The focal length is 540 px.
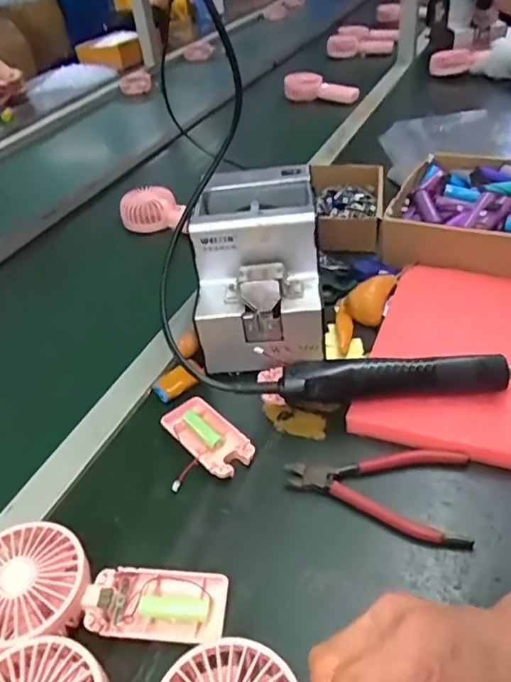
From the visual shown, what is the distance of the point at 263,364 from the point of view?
0.550 metres

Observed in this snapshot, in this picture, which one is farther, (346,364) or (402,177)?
(402,177)

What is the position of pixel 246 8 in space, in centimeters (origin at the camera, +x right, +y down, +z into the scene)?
(-3.9, -147.1, 239.2)

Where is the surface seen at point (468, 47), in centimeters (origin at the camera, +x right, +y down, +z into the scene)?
(42.7, -58.8, 108.4)

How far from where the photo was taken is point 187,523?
0.442 metres

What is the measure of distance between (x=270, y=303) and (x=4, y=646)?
1.092 ft

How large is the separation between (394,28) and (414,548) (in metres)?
1.296

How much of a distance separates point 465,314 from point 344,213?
0.211 meters

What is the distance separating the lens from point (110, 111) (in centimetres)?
142.7

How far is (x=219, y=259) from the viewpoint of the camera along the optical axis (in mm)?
537

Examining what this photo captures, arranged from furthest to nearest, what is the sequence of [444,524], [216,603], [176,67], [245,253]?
[176,67] → [245,253] → [444,524] → [216,603]

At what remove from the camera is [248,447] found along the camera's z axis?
1.568 ft

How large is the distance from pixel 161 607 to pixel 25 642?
8.8cm

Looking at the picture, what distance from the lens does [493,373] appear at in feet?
1.542

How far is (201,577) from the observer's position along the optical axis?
15.24 inches

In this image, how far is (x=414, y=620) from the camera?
0.267 meters

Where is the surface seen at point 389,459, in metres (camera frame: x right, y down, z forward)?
(0.112, 0.099, 0.451)

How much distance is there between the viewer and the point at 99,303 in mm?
808

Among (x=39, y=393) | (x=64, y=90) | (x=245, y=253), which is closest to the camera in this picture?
(x=245, y=253)

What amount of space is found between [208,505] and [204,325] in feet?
0.555

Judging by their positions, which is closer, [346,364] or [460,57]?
[346,364]

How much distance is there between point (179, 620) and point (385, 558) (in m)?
0.156

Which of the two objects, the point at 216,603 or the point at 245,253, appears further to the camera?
the point at 245,253
